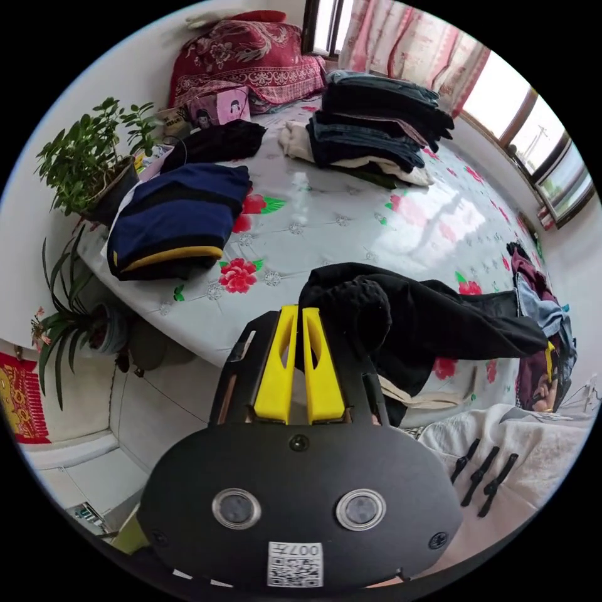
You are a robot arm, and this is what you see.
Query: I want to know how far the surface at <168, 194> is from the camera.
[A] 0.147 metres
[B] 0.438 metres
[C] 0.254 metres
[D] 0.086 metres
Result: C
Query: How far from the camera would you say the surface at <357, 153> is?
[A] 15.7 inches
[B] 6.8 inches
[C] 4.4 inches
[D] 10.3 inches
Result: A
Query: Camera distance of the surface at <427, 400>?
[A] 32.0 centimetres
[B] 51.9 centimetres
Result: A
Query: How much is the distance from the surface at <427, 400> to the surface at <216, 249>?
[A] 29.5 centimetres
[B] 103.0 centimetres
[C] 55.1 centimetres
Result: C
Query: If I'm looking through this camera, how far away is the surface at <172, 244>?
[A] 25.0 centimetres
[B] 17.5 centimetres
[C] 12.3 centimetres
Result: A
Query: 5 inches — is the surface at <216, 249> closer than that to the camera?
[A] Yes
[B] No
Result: B
